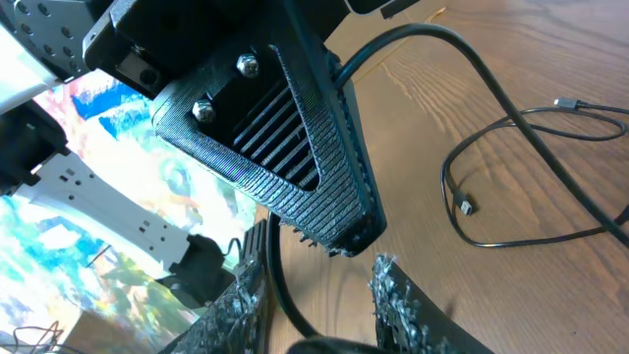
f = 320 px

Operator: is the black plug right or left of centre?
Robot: right
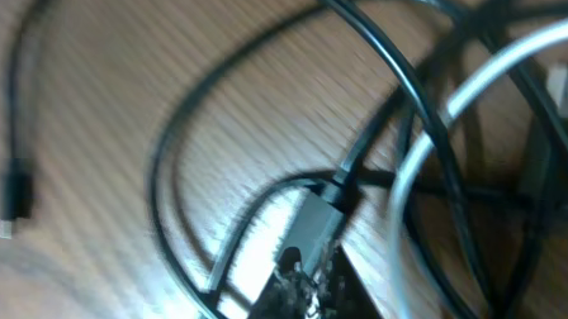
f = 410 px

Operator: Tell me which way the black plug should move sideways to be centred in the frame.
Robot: right
